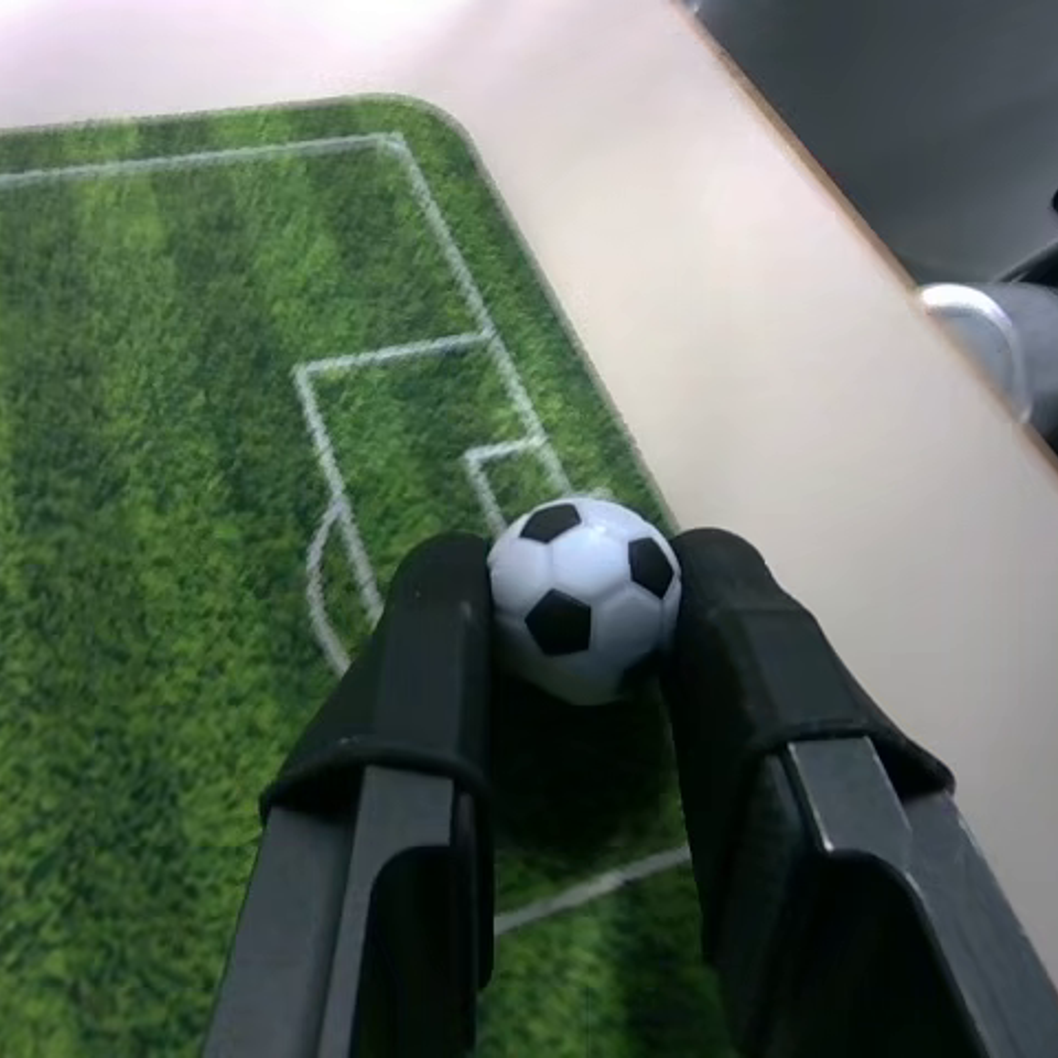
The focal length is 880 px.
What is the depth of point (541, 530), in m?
0.09
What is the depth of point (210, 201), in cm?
14.3
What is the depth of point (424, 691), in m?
0.07
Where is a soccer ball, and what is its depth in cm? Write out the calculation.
Location: (583, 598)
Edge pixels: (513, 669), (642, 521)
Size in pixels = √((642 − 513)² + (669 − 521)²) = 196 px
True size ≈ 2.0 cm
Distance = focal length × true size ÷ size in pixels = 880 × 2.0 ÷ 196 = 9.0 cm
